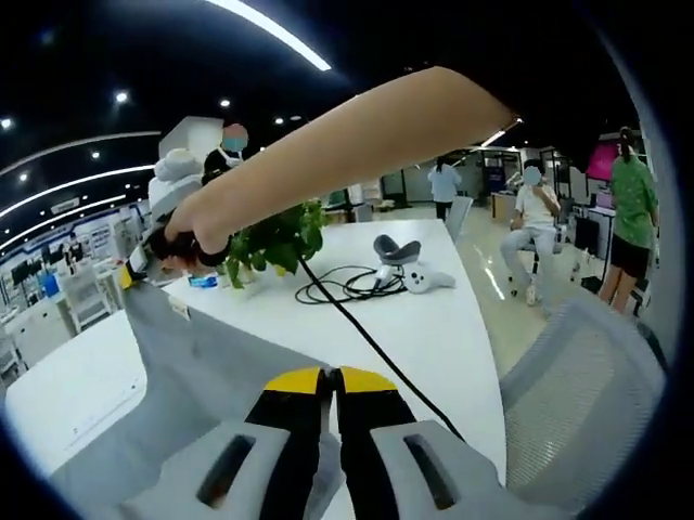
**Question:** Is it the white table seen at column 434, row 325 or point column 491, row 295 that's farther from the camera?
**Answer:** point column 491, row 295

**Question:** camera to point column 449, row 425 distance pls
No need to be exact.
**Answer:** approx. 0.21 m

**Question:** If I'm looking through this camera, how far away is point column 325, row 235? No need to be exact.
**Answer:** approx. 1.44 m

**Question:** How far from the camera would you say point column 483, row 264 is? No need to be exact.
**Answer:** approx. 2.87 m

